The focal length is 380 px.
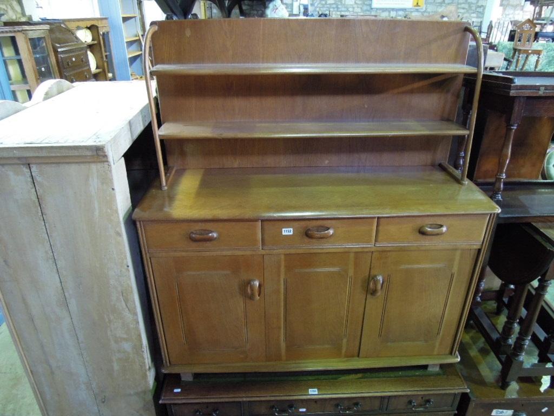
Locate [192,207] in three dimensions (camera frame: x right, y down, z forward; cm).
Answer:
(-32, 0, 142)

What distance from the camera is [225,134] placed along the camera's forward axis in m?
1.46

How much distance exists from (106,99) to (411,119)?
4.76 feet

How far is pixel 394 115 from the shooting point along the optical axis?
1716 mm

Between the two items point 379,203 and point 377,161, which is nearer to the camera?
point 379,203

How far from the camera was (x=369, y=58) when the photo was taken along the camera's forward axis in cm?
160

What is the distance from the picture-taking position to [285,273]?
1500mm

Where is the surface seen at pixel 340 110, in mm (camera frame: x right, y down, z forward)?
(283, -434, 1692)

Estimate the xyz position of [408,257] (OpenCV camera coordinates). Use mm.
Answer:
(515, 192, 1494)

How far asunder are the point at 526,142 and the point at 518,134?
0.07 meters

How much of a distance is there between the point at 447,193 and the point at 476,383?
0.91m

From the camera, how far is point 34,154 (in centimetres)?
115

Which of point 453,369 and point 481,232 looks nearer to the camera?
point 481,232

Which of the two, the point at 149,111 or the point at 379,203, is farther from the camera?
the point at 149,111

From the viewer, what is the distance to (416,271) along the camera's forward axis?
1.52 m

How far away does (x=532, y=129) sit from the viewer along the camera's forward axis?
179cm

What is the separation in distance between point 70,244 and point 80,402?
766 millimetres

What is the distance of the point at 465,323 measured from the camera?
5.45 feet

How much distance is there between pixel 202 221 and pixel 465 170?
3.57 ft

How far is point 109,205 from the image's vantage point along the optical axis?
4.13 ft

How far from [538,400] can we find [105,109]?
7.44ft
